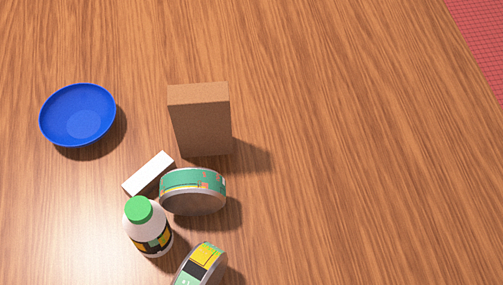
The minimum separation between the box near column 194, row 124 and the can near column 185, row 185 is 0.056 meters.
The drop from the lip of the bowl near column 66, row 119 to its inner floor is 0.029 meters.
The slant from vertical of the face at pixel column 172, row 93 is 90°.
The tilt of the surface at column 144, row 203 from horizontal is 0°.
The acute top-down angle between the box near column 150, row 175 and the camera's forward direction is 43°.
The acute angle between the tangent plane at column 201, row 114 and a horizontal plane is 90°.
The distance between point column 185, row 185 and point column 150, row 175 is 0.090 meters.
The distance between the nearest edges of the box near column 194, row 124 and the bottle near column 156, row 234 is 0.098 meters.
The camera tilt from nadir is 30°.
